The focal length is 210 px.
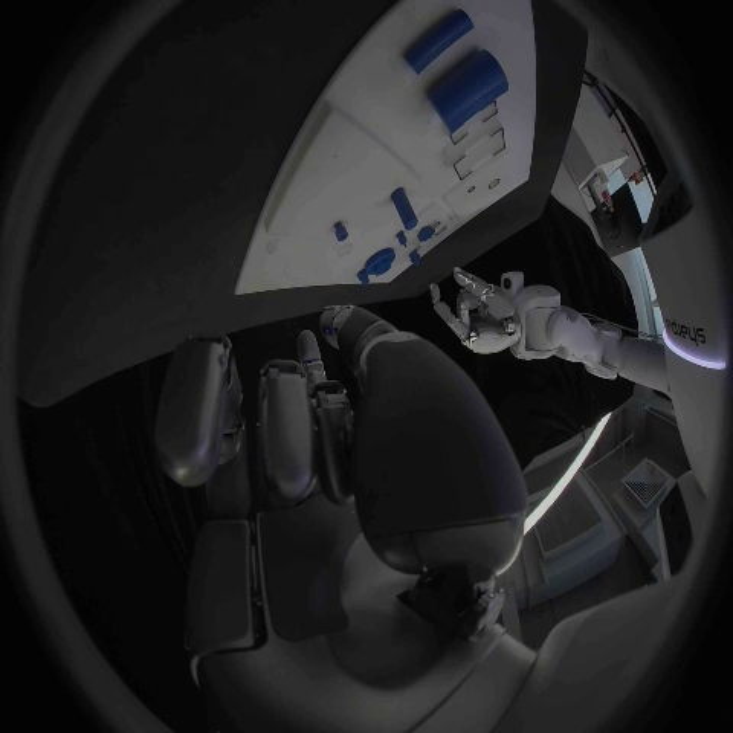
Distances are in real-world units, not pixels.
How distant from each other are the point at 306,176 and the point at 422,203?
190 millimetres

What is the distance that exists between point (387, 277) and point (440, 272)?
0.30 metres

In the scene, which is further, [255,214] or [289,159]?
[255,214]

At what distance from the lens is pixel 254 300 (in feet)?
1.02

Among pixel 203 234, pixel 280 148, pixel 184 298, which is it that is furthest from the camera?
pixel 184 298

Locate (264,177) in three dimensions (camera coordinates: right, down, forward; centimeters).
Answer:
(-8.3, -13.0, 13.9)

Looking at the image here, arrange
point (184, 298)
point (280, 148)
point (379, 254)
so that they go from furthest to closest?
1. point (379, 254)
2. point (184, 298)
3. point (280, 148)

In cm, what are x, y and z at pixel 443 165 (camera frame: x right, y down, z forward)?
(9.9, -19.1, 19.0)

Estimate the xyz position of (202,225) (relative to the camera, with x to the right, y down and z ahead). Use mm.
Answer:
(-146, -103, 140)

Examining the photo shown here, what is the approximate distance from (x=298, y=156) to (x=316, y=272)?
0.678ft

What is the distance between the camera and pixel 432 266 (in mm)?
591

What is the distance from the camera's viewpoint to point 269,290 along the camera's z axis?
0.31 meters

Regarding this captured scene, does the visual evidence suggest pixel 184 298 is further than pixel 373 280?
No

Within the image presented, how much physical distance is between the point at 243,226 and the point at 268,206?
3.6cm

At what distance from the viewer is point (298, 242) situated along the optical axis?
235 millimetres

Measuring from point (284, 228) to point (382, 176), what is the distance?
10.5 centimetres

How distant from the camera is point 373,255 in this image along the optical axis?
1.165 feet

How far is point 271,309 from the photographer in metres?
0.37

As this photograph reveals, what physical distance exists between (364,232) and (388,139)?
12.5 centimetres

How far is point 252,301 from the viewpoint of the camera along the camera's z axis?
1.019ft

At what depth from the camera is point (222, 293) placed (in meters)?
0.25

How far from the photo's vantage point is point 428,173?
198mm

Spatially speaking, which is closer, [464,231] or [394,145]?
[394,145]
